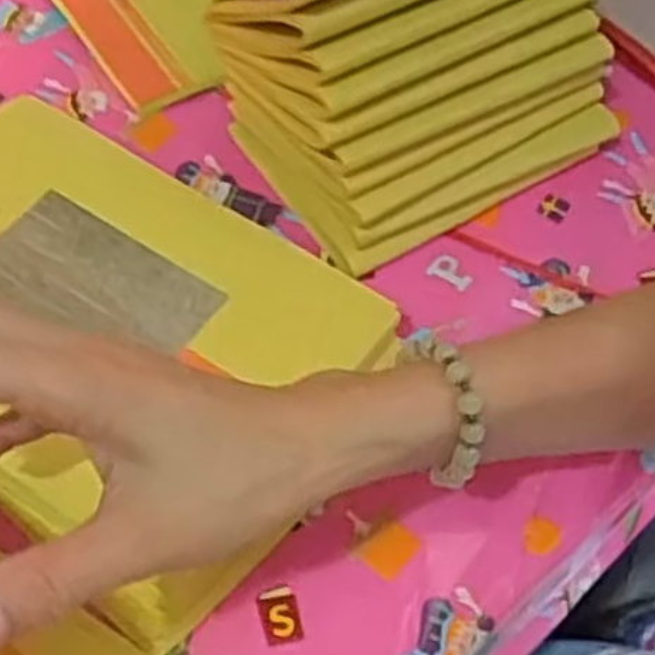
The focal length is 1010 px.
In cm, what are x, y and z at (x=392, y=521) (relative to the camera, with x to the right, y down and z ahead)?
(2.8, 8.3, 43.5)

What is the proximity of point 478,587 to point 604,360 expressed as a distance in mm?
121

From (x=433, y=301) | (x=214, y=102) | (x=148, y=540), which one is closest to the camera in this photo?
(x=148, y=540)

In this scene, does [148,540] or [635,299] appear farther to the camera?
[635,299]

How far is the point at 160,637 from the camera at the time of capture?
0.41m

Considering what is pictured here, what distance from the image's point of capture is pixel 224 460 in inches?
12.01

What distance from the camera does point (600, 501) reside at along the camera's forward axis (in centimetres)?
44.6

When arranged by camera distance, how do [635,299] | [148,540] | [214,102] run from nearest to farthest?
[148,540] < [635,299] < [214,102]

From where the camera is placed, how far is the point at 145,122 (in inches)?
21.58

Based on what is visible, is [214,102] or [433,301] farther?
[214,102]

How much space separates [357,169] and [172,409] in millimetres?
202

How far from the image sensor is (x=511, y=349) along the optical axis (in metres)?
0.37

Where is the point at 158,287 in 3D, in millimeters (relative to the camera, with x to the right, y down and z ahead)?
(-77, -19, 463)

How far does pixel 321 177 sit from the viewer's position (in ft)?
1.60

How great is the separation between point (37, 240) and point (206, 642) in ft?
0.65

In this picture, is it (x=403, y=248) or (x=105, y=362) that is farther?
(x=403, y=248)

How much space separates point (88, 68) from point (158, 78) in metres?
0.04

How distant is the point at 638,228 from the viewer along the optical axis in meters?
0.52

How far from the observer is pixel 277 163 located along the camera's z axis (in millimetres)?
521

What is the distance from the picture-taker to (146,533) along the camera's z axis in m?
0.29

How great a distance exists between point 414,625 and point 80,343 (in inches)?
7.47

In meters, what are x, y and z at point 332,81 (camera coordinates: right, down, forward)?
(0.002, -0.110, 0.450)

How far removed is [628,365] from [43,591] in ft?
0.69
